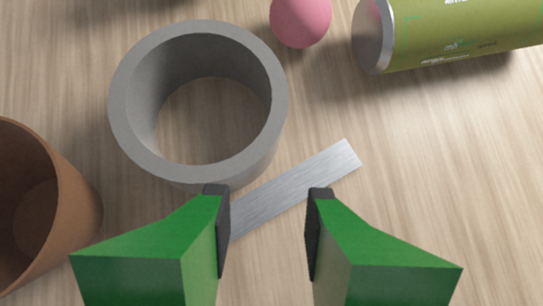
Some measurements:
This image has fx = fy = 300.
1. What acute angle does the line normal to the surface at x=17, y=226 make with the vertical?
1 deg.
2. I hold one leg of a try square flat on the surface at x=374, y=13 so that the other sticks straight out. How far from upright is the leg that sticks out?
89 deg.
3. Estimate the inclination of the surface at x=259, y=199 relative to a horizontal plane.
0 deg.
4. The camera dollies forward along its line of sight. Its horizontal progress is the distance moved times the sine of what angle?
15 deg.
